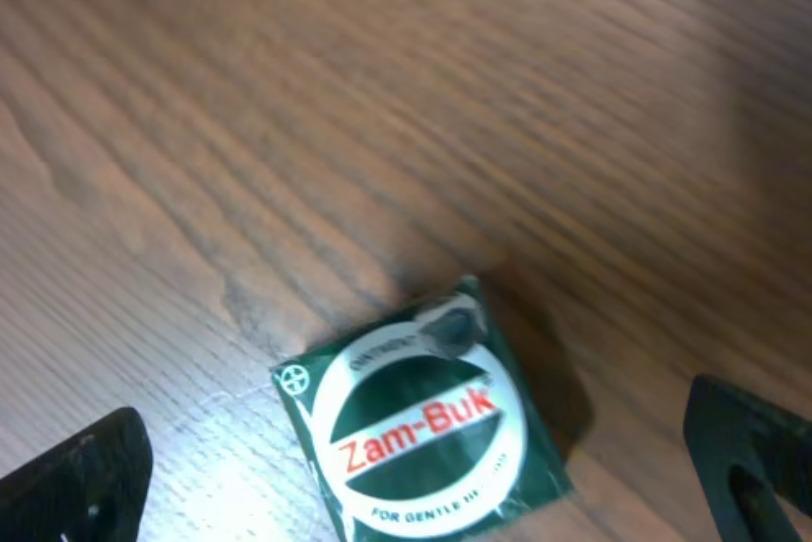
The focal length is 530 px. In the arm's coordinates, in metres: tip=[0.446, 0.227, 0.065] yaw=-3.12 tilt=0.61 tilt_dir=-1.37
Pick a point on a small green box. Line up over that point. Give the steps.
Small green box: pixel (429, 451)
Where the gripper would land: (419, 407)
Gap right in the picture: about 0.002 m
Gap up in the picture: about -0.011 m
Picture right, in the arm's axes = (cos(yaw), sin(yaw)) = (cos(-3.12), sin(-3.12)) = (-1.000, -0.022)
Picture up, in the arm's axes = (-sin(yaw), cos(yaw)) = (0.022, -1.000)
Move = gap right * picture right + gap up * picture up = 0.002 * (-1.000, -0.022) + (-0.011) * (0.022, -1.000) = (-0.002, 0.011) m
Target = tip + move = (0.446, 0.227) + (-0.002, 0.011) = (0.444, 0.238) m
Distance to move = sqrt((-0.002)^2 + 0.011^2) = 0.011 m
Already lined up (within 0.02 m)? 0.011 < 0.02, so yes
